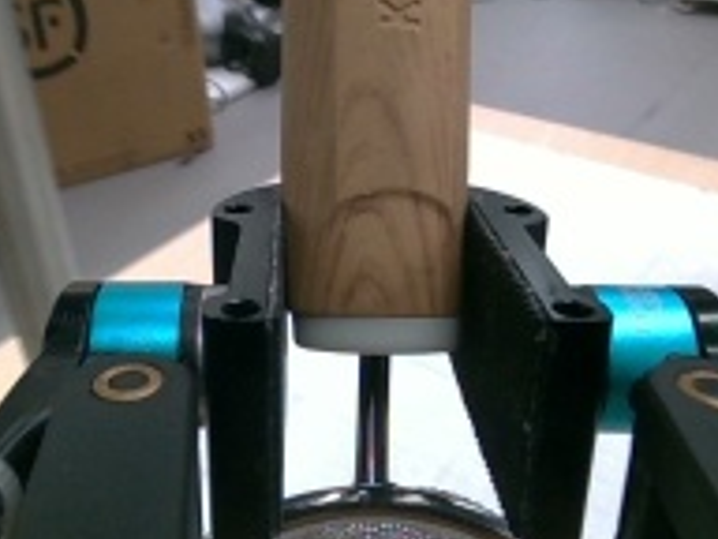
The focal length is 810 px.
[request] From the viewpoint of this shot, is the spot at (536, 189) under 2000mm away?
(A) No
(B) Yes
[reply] (B) Yes
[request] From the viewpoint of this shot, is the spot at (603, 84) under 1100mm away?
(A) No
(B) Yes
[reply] (A) No
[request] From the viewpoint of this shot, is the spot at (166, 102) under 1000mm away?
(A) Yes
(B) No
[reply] (B) No
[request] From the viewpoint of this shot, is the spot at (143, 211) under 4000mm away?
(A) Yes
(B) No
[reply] (A) Yes
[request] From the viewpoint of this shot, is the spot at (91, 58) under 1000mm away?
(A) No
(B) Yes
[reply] (A) No
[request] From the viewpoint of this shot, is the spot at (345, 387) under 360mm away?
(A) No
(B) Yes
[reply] (A) No
